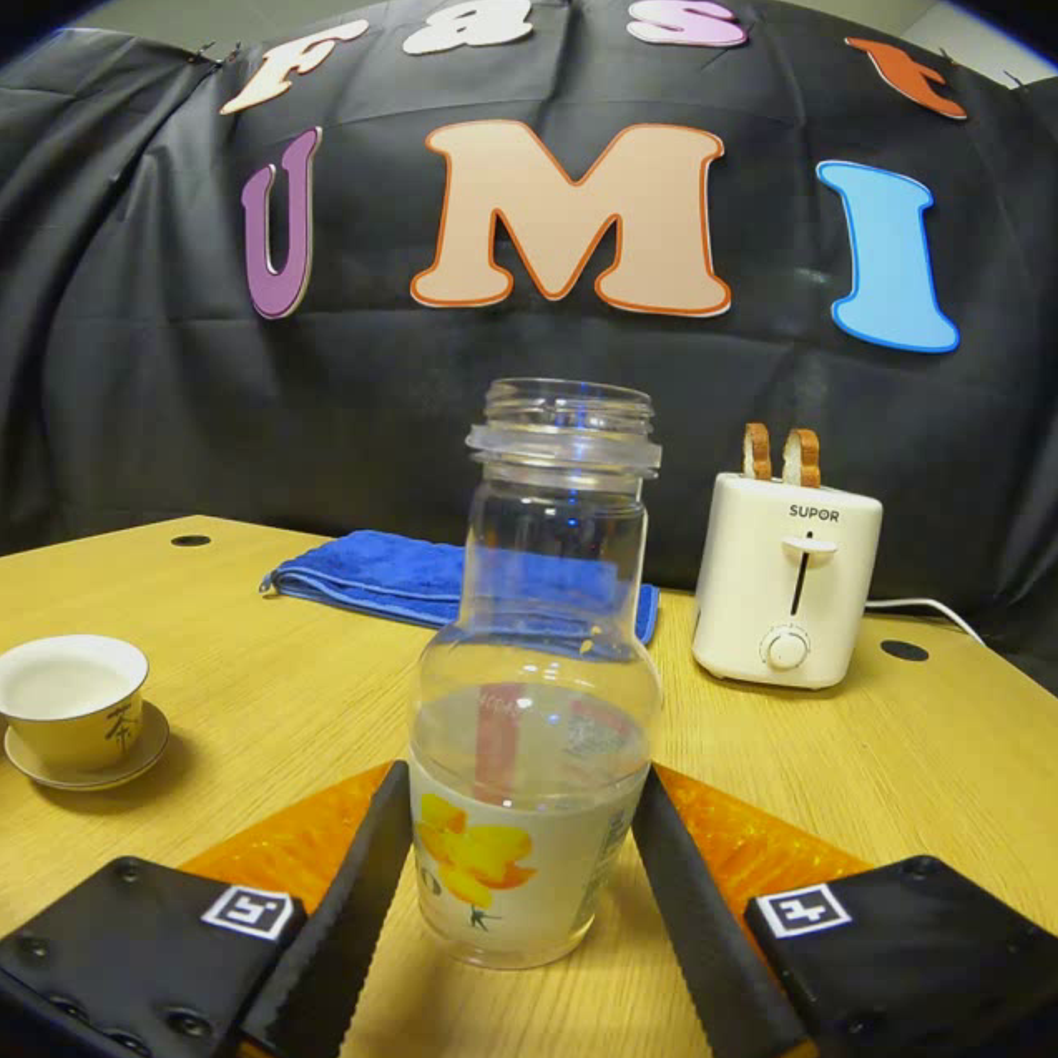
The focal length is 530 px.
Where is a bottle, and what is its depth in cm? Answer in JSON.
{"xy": [538, 680], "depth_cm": 9.7}
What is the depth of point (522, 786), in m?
0.092
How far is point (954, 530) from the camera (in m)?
0.457
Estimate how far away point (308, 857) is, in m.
0.082
